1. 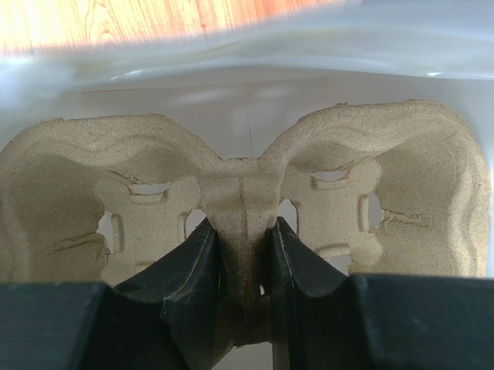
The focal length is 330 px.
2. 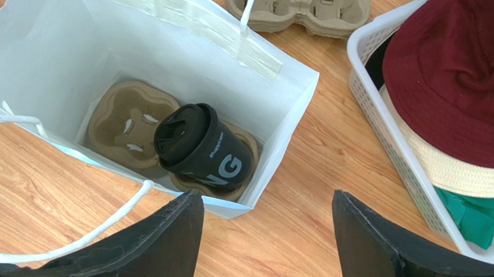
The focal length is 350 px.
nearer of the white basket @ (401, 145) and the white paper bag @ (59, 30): white paper bag
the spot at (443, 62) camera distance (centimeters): 38.2
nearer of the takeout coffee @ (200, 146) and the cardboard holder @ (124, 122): takeout coffee
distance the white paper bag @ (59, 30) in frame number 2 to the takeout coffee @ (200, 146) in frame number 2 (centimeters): 16.1
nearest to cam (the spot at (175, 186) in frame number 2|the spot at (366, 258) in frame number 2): spot at (366, 258) in frame number 2
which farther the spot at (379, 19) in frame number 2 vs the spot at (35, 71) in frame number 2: spot at (379, 19) in frame number 2
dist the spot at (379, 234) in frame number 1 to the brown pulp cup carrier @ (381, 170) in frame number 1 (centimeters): 3.3
